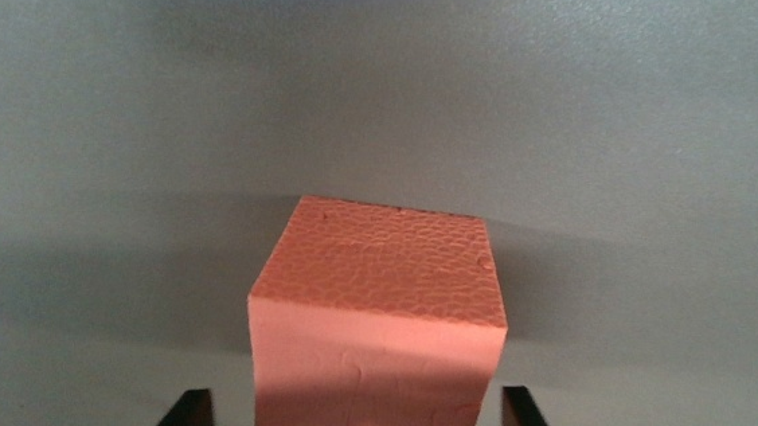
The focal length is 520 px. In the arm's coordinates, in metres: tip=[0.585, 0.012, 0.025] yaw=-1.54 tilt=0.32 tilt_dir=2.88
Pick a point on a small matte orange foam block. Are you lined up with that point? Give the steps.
Small matte orange foam block: pixel (372, 352)
Where the gripper would land: (358, 402)
Error right in the image ≈ 0.008 m
Error up in the image ≈ 0.040 m
Image right, in the arm's axes = (cos(yaw), sin(yaw)) = (cos(-1.54), sin(-1.54)) = (0.031, -1.000)
Image up, in the arm's axes = (-sin(yaw), cos(yaw)) = (1.000, 0.031)
Move = error right × image right + error up × image up = 0.008 × (0.031, -1.000) + 0.040 × (1.000, 0.031) = (0.040, -0.007) m
Target = tip + move = (0.585, 0.012) + (0.040, -0.007) = (0.625, 0.005) m
Distance to move = √(0.040² + (-0.007)²) = 0.041 m
Lined up (within 0.02 m)? 0.041 ≥ 0.02, so no
